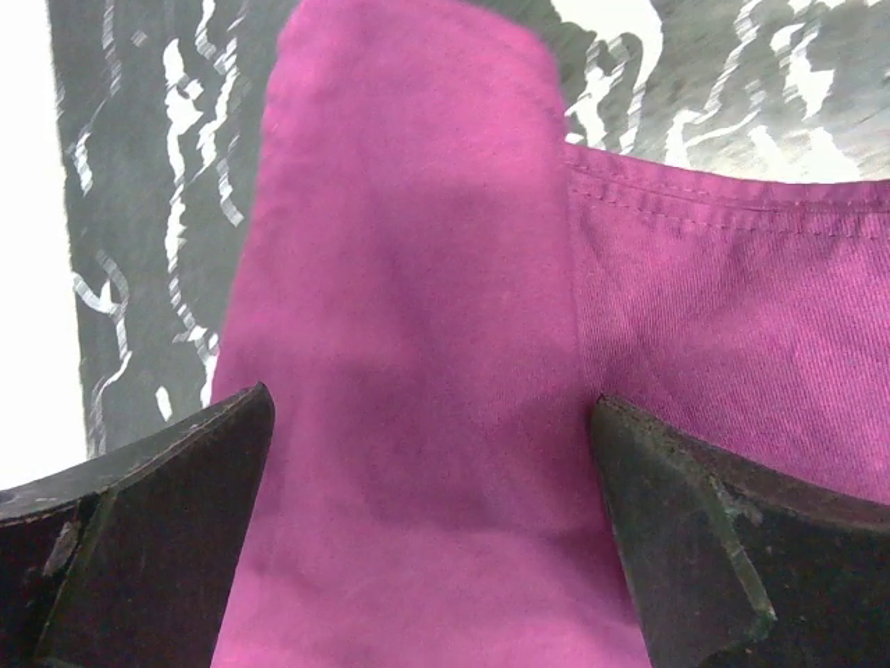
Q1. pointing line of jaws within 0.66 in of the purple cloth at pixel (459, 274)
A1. Nope

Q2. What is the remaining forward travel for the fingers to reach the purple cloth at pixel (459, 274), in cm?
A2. The approach depth from the fingertips to the purple cloth at pixel (459, 274) is about 2.0 cm.

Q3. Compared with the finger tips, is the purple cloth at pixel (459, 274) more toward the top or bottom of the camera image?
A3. The purple cloth at pixel (459, 274) is nearer the top of the camera image than the finger tips.

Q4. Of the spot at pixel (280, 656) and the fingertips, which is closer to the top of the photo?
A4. The fingertips are closer to the top edge than the spot at pixel (280, 656).

